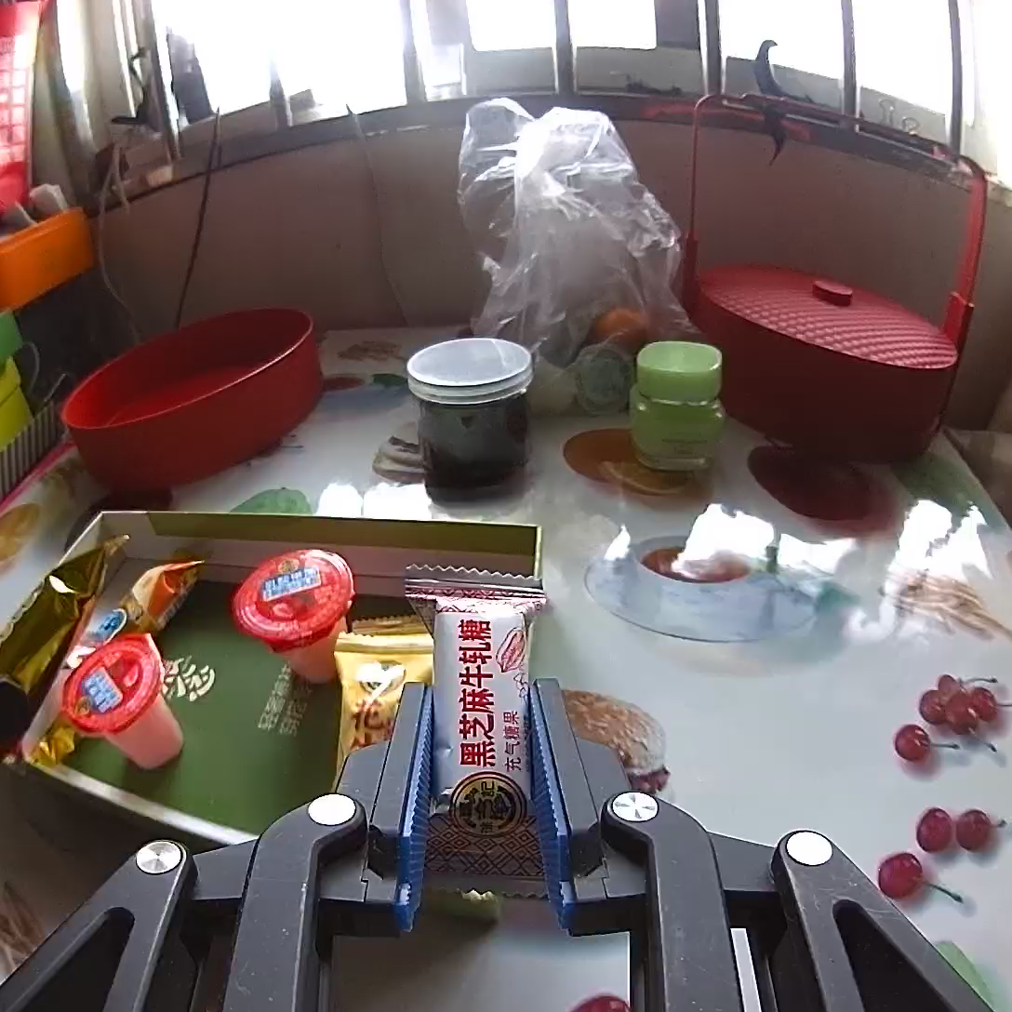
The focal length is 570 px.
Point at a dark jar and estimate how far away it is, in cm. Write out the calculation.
Pixel: (472, 424)
Endpoints: (417, 425), (528, 406)
Size in pixels = √((528 − 417)² + (425 − 406)²) = 113 px
Real size ≈ 6.3 cm
Depth = focal length × real size ÷ size in pixels = 570 × 6.3 ÷ 113 = 31.8 cm
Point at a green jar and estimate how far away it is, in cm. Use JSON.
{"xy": [674, 406], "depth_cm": 29.0}
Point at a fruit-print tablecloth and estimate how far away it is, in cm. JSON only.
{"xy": [756, 736], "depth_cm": 18.7}
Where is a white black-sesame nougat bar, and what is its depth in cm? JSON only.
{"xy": [479, 708], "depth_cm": 11.1}
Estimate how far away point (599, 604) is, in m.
0.24
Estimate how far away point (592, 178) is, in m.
0.31
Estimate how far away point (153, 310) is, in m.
0.55
